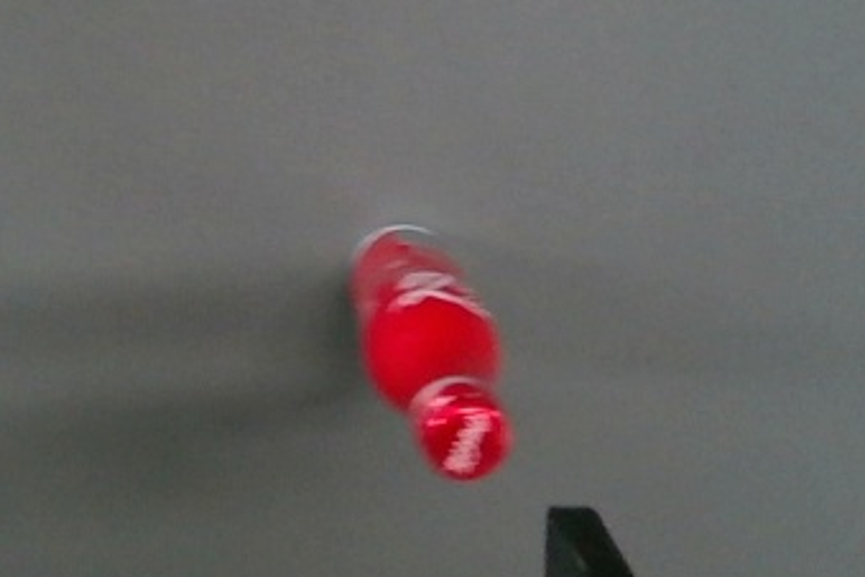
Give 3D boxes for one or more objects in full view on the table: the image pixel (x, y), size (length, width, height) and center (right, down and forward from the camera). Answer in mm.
1. red bottle: [427, 343], [46, 36, 189], [-6, 10, 395] mm

